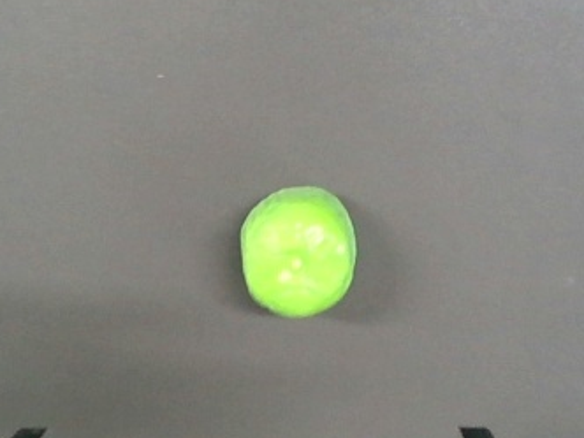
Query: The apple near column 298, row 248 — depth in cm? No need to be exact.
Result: 38
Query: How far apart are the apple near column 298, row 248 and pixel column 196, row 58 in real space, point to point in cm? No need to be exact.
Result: 14
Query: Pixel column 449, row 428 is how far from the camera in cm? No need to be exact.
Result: 45
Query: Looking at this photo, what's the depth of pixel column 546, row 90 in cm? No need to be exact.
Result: 42
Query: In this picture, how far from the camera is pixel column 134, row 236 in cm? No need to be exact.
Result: 44
